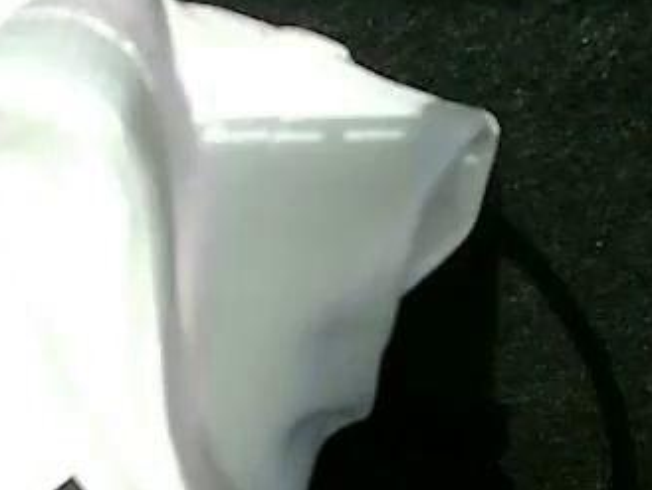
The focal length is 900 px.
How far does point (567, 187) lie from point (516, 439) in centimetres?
4.7

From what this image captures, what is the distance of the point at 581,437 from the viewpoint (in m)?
0.16

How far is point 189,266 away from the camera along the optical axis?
130 mm

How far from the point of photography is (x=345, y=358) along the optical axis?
0.14 meters

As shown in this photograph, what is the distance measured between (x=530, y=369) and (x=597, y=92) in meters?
0.05

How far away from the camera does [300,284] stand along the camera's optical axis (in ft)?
0.43

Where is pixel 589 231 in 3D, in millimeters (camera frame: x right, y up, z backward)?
(43, 2, -149)

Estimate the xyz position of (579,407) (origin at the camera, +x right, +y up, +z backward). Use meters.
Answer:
(0.045, -0.029, -0.160)

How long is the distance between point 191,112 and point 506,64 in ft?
0.16

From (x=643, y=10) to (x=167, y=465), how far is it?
9.4 centimetres

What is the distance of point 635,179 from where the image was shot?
0.15 metres

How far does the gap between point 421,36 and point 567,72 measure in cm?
2.3

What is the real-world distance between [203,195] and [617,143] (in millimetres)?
65

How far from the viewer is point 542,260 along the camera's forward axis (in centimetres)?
15.1

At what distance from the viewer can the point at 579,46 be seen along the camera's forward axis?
13.9cm

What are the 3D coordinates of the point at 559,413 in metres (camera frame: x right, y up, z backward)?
(0.041, -0.030, -0.161)

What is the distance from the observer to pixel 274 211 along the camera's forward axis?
129mm

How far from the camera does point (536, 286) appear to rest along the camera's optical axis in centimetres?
15.2
